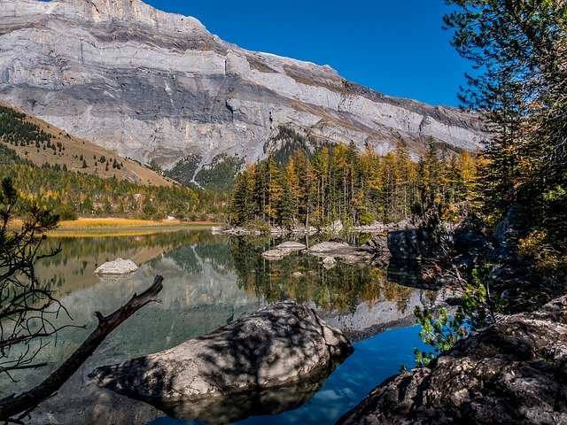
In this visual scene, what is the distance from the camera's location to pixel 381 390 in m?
4.47

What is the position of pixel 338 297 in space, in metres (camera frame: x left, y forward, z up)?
(-3.11, 20.47, -4.75)

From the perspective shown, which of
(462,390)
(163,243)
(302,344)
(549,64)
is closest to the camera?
(462,390)

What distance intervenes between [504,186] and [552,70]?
5.39 meters

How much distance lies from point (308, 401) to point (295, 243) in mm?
39712

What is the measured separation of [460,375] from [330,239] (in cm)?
4627

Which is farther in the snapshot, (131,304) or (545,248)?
(545,248)

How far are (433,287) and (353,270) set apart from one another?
7.78 meters

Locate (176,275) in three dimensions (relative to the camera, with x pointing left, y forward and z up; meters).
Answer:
(8.59, 29.34, -5.10)

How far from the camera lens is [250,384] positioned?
930cm

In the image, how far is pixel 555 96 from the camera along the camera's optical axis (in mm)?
8617

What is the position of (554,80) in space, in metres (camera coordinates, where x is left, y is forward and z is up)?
(-6.49, 8.75, 3.18)

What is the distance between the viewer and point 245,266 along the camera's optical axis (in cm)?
3375

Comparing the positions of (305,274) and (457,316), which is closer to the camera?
(457,316)

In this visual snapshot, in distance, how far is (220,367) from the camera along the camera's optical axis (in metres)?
9.43

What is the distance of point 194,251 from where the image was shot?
48.7 m

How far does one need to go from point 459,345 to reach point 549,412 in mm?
1526

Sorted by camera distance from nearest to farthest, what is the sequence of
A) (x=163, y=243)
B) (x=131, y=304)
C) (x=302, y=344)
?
1. (x=131, y=304)
2. (x=302, y=344)
3. (x=163, y=243)

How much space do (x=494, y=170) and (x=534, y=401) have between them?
63.9 ft

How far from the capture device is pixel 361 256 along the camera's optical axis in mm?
39625

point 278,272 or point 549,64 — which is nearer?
point 549,64

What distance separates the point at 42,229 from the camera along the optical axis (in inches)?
176

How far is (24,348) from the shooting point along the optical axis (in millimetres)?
12750
